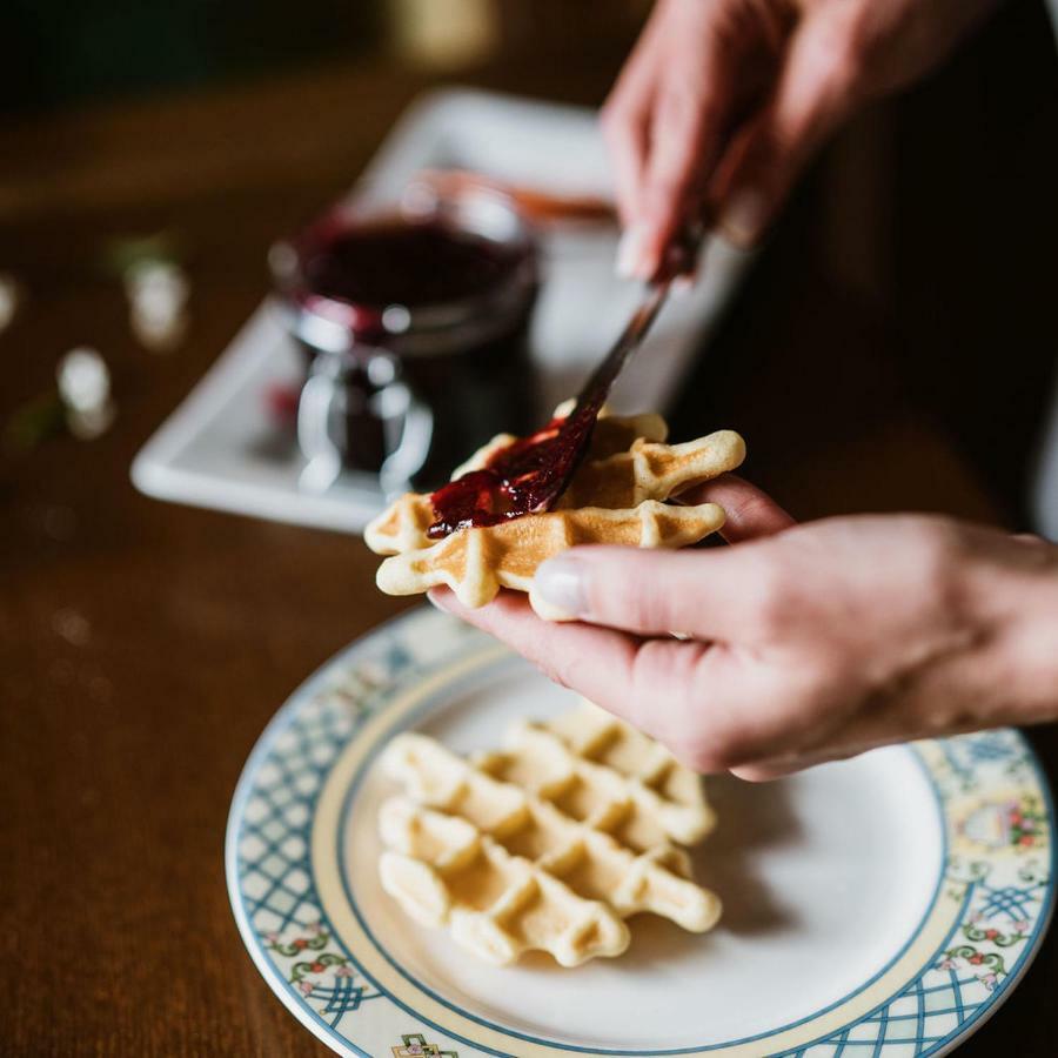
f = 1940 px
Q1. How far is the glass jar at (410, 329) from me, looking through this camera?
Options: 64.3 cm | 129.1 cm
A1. 64.3 cm

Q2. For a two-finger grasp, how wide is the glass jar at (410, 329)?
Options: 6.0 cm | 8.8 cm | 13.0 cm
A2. 8.8 cm

